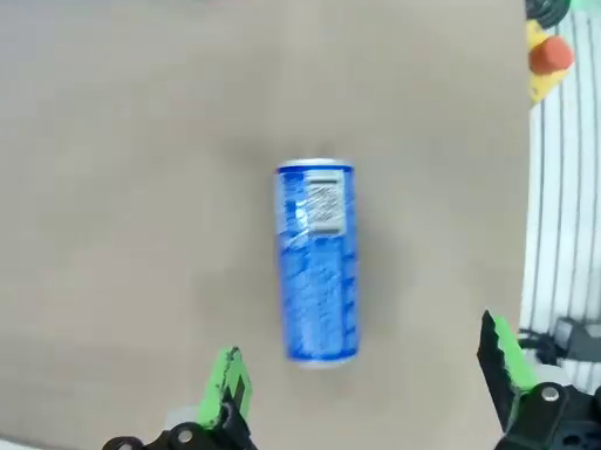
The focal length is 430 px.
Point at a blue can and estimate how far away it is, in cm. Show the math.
Position in the image: (316, 227)
Edge pixels: (313, 160), (322, 366)
Apparent size = √((322 - 313)² + (366 - 160)²) = 206 px
Actual size ≈ 13.1 cm
Distance from the camera = focal length × actual size / apparent size = 430 × 13.1 / 206 = 27.3 cm
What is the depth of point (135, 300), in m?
0.294
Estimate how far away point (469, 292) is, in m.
0.330
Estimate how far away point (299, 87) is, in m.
0.295
